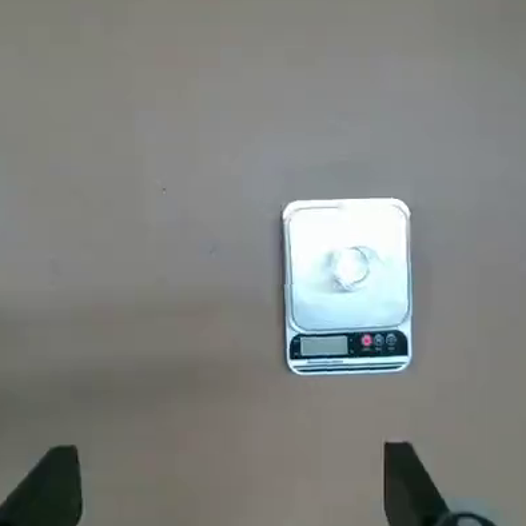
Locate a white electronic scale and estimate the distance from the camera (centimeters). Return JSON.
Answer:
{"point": [347, 285], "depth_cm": 58.9}
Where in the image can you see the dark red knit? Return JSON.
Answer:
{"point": null}
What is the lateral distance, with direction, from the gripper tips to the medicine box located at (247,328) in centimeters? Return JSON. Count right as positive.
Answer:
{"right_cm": null}
